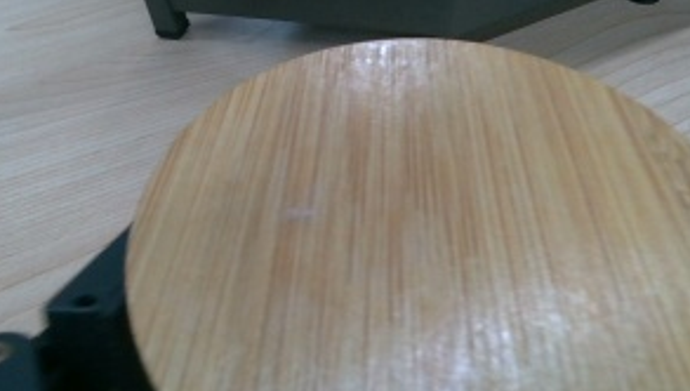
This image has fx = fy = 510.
**How much further from the lens than pixel [1, 147] is pixel [326, 43]?**
It's 4.1 cm deeper.

**need distance pixel [27, 60] to pixel [206, 85]**
Approximately 9.2 cm.

**Depth to pixel [625, 81], please.**
Approximately 19.9 cm.

